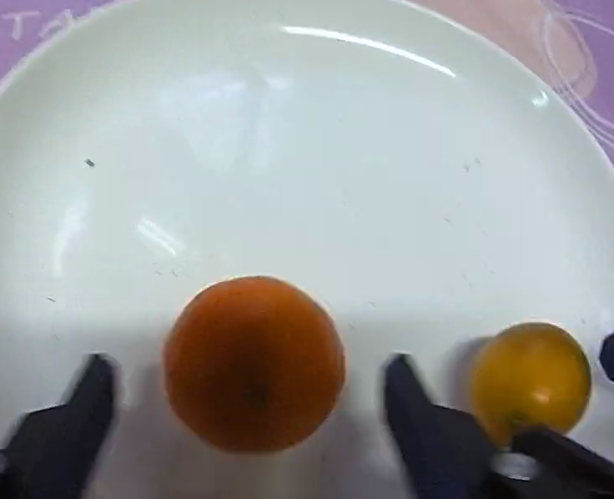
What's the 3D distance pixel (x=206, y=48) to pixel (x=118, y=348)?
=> They're about 13.4 cm apart.
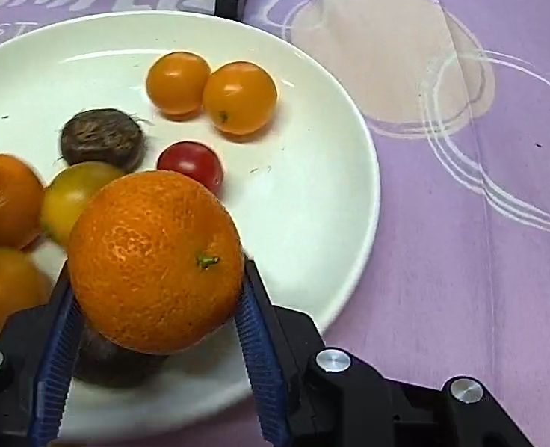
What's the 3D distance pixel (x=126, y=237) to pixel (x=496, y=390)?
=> They're about 16.6 cm apart.
